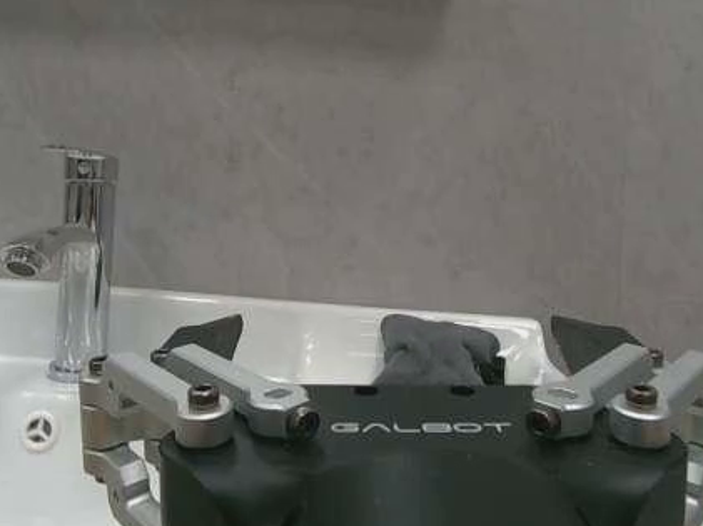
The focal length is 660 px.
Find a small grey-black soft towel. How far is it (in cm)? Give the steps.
Location: (428, 353)
Opposite edges: (384, 349), (498, 349)
Size in pixels = 498 − 384 = 114 px
Actual size ≈ 9.5 cm
Distance = focal length × actual size / size in pixels = 660 × 9.5 / 114 = 55.0 cm
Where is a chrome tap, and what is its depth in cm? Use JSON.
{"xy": [79, 244], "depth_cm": 52.9}
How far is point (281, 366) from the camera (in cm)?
59.5
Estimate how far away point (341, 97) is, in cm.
64.1
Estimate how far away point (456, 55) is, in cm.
64.2
